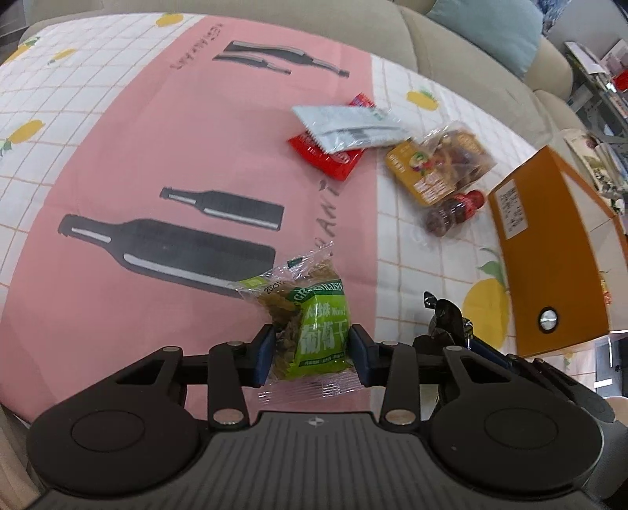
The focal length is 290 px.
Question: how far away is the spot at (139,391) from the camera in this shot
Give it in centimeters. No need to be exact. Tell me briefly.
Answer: That's 6 cm.

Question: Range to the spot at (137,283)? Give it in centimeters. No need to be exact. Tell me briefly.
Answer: Maybe 17 cm.

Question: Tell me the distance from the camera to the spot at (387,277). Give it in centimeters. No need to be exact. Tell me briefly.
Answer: 23 cm from the camera.

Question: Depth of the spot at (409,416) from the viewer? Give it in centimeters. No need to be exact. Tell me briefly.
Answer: Looks like 6 cm.

